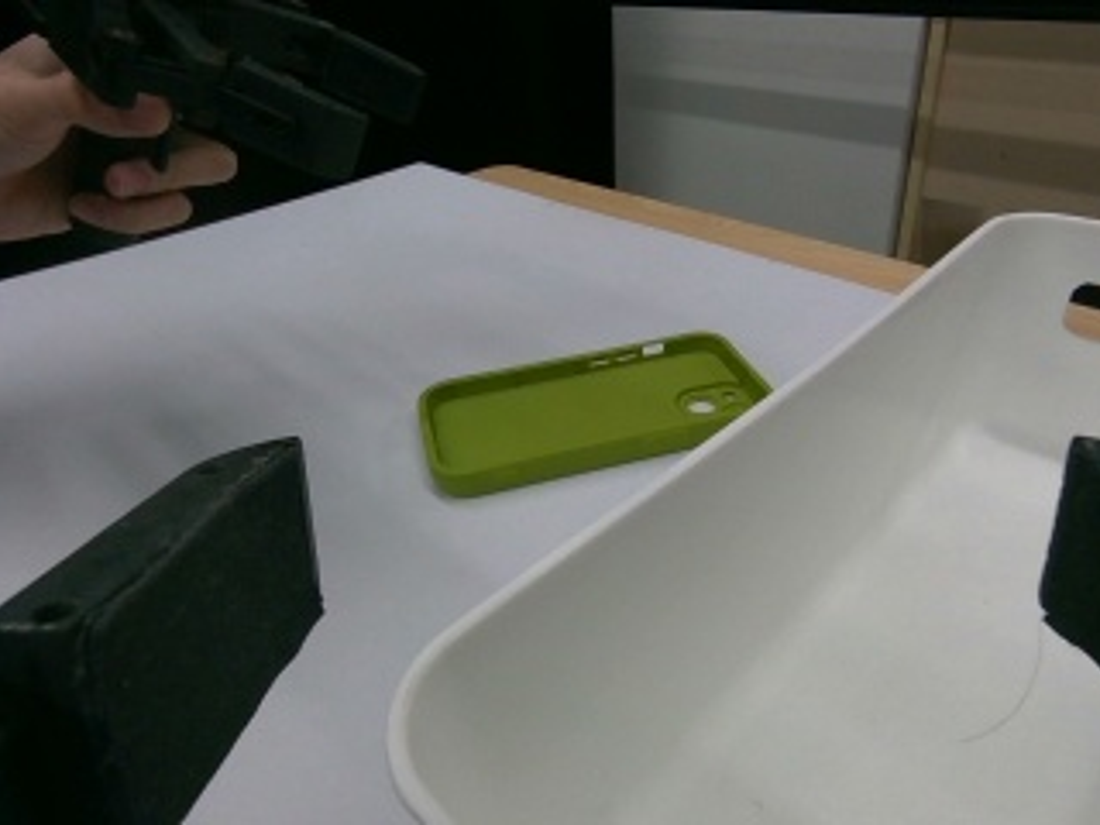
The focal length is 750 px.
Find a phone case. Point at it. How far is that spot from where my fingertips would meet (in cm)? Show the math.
Where the fingertips would meet: pixel (669, 455), depth ≈ 11.2 cm
Phone case: pixel (524, 424), depth ≈ 33.5 cm
Ahead = object depth − fingertip depth = 33.5 − 11.2 = 22.3 cm
Right of the fingertips ≈ -4.7 cm
Down from the fingertips ≈ -0.1 cm
Total distance = √(ahead² + right² + down²) = √(22.3² + (-4.7)² + (-0.1)²) = 22.8 cm
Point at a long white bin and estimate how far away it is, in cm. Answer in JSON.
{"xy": [775, 658], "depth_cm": 22.2}
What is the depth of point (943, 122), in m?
1.382
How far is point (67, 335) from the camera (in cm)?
44.3
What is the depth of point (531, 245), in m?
0.529
